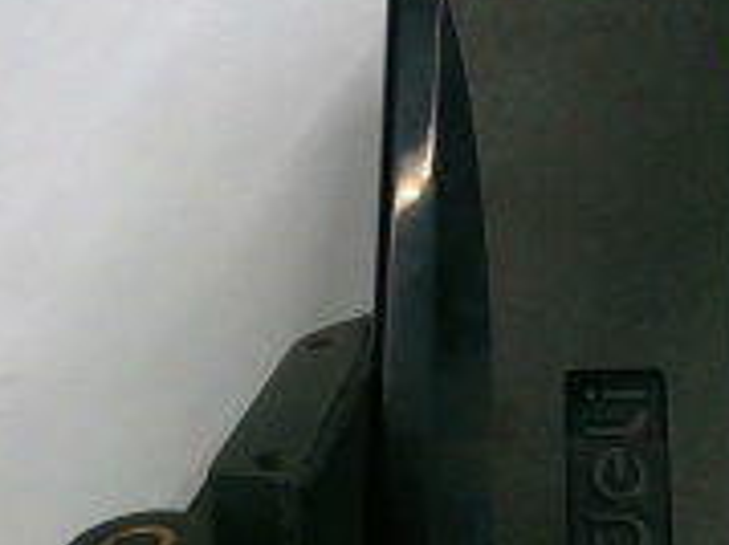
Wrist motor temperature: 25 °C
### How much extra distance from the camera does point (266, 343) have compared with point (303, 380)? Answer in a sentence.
My estimate is 48 mm.

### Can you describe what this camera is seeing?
A large dark grey or black object with a glossy, curved edge fills the right side of the view, with raised lettering in a recessed panel. A dark angular part with small holes sits at the lower left, against a plain whitish surface.

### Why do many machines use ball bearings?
Ball bearings reduce friction between moving parts so that they can turn smoothly.

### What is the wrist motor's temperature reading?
25 °C

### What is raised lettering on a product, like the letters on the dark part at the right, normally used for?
It is normally used to show a brand or product name.

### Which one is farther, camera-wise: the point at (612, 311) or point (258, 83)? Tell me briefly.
Looks like point (258, 83).

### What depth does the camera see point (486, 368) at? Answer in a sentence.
Point (486, 368) sits about 78 mm away.

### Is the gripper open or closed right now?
I can't tell from this view, because the gripper's jaws aren't clearly shown together.

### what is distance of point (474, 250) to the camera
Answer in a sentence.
Its depth is about 82 mm.

